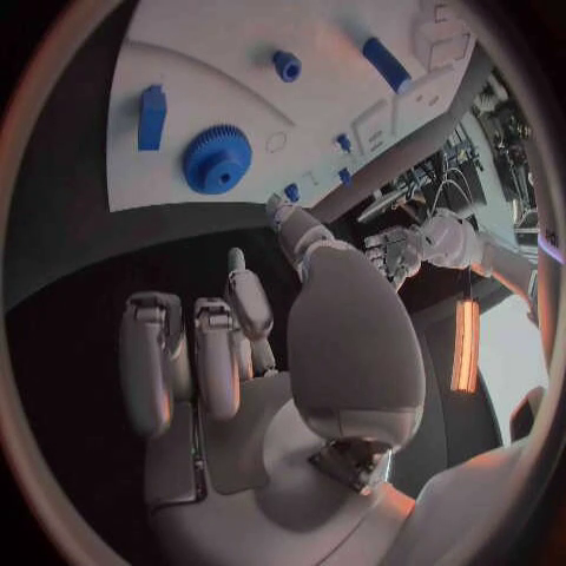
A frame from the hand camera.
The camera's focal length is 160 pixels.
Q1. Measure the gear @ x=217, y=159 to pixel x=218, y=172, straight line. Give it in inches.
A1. about 0.4 in

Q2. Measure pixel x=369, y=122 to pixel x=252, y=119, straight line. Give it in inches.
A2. about 6.0 in

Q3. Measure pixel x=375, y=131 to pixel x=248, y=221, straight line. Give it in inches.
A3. about 9.9 in

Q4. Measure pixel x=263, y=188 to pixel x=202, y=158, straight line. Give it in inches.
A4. about 4.7 in

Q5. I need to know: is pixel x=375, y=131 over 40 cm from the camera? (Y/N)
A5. N

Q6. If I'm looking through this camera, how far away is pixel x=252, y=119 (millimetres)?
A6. about 103 mm

